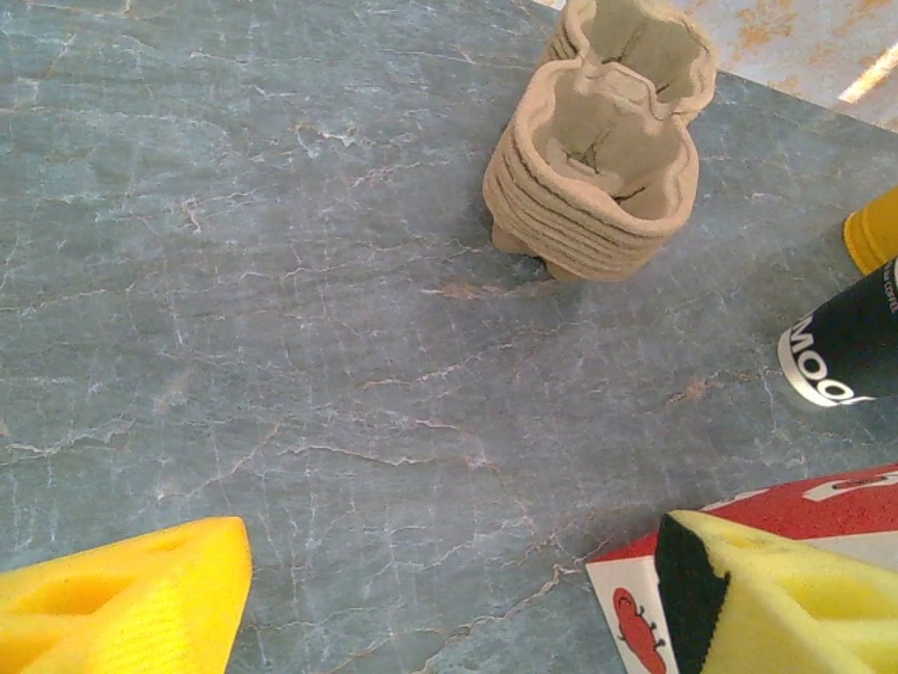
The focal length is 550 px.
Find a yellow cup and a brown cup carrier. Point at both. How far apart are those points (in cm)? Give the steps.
Yellow cup: pixel (872, 228), depth ~ 44.9 cm
Brown cup carrier: pixel (578, 127), depth ~ 32.7 cm
Gap in the image plane ~ 27.4 cm
Depth gap = 44.9 - 32.7 = 12.2 cm
Total distance = sqrt(gap in the image plane**2 + depth gap**2) = sqrt(27.4**2 + 12.2**2) = 30.0 cm
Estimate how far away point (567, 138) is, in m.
0.34
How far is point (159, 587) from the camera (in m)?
0.07
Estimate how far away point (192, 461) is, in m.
0.25
